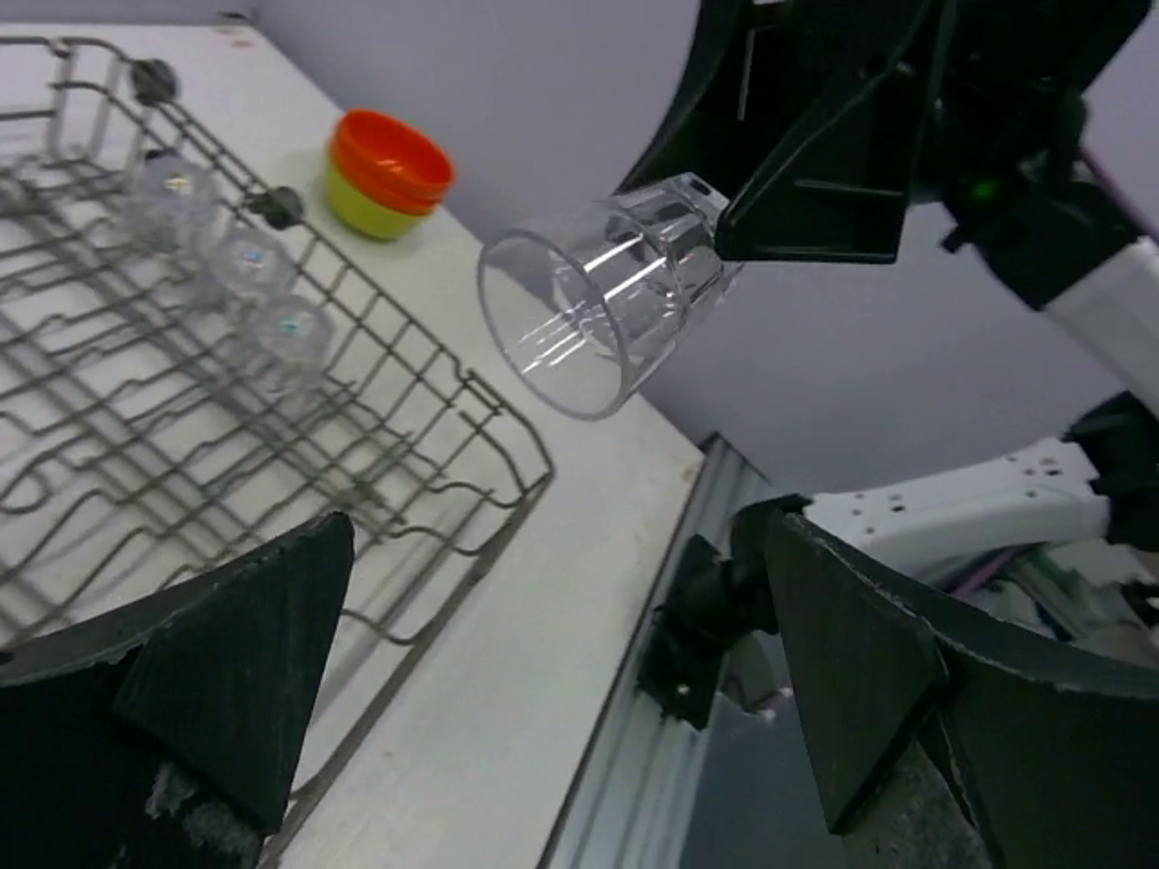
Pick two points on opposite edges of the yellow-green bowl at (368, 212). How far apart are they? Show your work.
Actual span ≈ 8.3 cm
Edges: (324, 184), (406, 233)
Span in the image = √((406 − 324)² + (233 − 184)²) = 96 px
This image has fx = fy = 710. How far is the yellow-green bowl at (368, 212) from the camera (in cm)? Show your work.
Depth = focal length × actual span ÷ span in the image = 710 × 8.3 ÷ 96 = 61.4 cm
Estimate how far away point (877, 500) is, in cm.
53.0
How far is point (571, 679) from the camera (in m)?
0.52
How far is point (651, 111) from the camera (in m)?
0.73
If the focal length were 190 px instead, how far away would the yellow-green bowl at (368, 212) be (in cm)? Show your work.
Depth = focal length × actual span ÷ span in the image = 190 × 8.3 ÷ 96 = 16.4 cm
